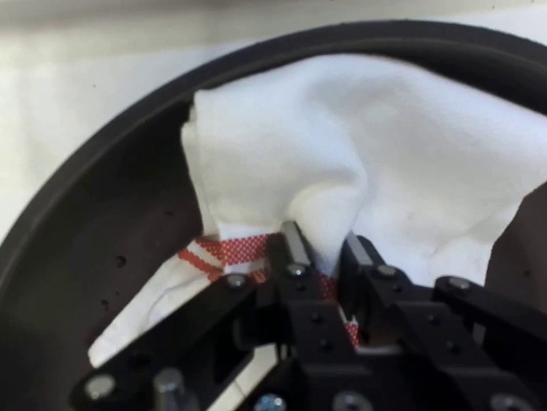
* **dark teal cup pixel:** Dark teal cup not visible.
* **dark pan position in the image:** (141, 188)
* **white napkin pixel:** (413, 149)
